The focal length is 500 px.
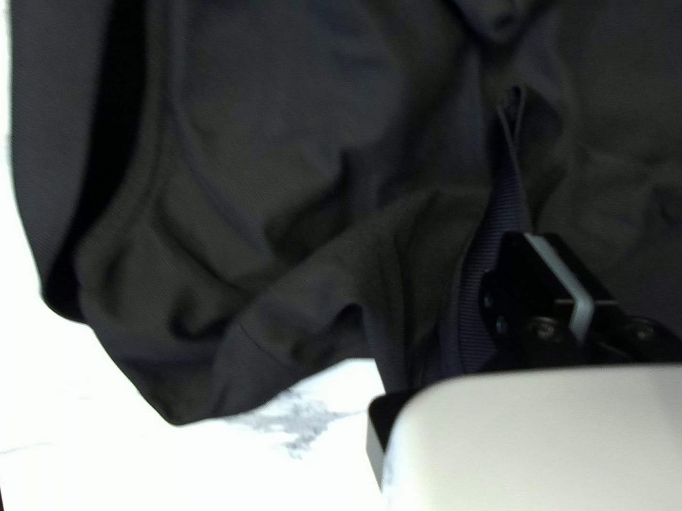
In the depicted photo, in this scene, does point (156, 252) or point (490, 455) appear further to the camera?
point (156, 252)

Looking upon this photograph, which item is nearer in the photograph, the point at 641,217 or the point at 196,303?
the point at 196,303

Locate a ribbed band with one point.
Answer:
[490, 218]

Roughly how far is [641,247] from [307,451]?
0.192m

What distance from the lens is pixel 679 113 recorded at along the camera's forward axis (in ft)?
0.632

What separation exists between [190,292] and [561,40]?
0.517 ft

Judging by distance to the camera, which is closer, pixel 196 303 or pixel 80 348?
pixel 196 303

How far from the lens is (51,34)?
0.146 meters

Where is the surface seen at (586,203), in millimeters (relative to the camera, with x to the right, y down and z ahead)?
(97, -21, 201)

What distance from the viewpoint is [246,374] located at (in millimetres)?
186

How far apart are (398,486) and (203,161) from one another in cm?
13.5

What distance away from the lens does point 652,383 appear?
0.259 feet

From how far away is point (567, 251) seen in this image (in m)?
0.141

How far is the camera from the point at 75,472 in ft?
0.868

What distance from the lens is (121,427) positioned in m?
0.253

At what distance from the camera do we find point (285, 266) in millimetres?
188

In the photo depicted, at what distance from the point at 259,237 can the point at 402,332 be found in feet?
0.213

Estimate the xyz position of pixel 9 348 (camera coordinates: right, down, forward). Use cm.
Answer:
(-15.4, 4.3, 22.6)
